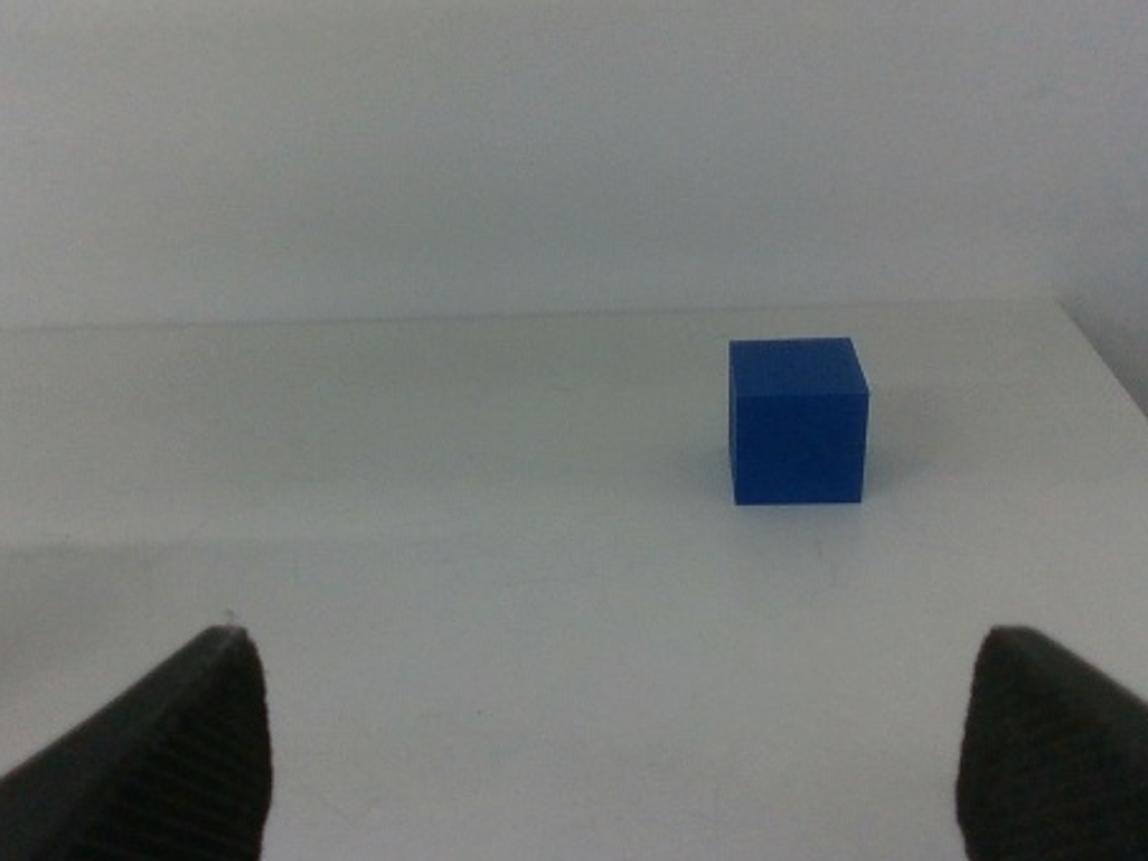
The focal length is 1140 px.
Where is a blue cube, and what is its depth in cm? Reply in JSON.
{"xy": [801, 420], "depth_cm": 43.4}
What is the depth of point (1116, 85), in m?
0.560
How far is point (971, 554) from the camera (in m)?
0.421
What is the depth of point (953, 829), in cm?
31.2
